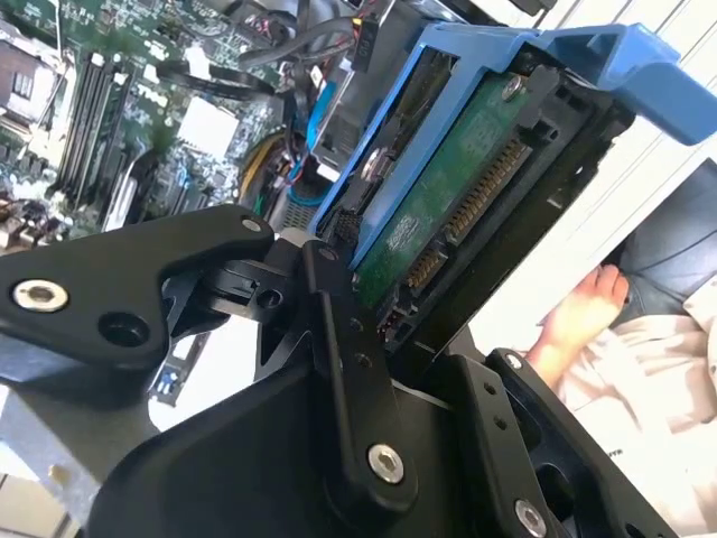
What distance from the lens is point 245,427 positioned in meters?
0.07

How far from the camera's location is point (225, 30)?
368 mm

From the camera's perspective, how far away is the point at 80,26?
36.6cm

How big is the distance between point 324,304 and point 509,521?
1.96 inches

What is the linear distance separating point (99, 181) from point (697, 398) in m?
0.85

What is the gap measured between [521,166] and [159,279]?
0.07 metres

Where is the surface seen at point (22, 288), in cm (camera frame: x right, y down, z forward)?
(-4.8, 0.3, 6.3)

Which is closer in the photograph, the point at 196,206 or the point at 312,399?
the point at 312,399

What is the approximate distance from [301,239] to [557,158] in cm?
6.6

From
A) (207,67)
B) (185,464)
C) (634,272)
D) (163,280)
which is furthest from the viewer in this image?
(634,272)

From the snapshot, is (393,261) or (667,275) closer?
(393,261)

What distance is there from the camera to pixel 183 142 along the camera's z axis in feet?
1.36

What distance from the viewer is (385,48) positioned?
26.0 cm

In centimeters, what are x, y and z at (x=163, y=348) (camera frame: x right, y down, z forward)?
(-3.0, 1.2, 6.7)

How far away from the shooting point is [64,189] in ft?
1.40

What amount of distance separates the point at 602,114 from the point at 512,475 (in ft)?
0.21

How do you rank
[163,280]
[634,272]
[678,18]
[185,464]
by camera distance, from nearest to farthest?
[185,464] < [163,280] < [678,18] < [634,272]

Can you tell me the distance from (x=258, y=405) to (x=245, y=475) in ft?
0.04

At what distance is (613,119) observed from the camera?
3.12 inches

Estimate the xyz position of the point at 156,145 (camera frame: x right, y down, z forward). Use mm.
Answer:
(-191, -117, 418)

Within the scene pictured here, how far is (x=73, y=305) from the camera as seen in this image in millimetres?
64

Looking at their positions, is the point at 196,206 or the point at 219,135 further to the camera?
the point at 196,206

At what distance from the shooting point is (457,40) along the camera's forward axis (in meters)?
0.13
